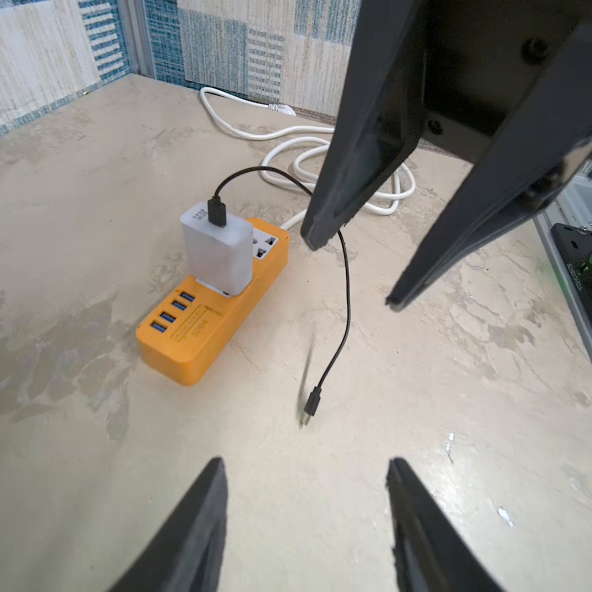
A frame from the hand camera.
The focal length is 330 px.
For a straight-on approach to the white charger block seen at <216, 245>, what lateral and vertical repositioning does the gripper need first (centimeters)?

Translate 6.7 centimeters left and 0.7 centimeters up.

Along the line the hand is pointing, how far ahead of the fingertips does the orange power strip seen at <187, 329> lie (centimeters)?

I'd say 13.6 centimeters.

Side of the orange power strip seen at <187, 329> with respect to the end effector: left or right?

My answer: left.

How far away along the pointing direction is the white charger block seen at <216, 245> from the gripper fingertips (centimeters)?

15.9 centimeters ahead.

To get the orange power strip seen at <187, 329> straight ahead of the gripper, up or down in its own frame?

Go down.

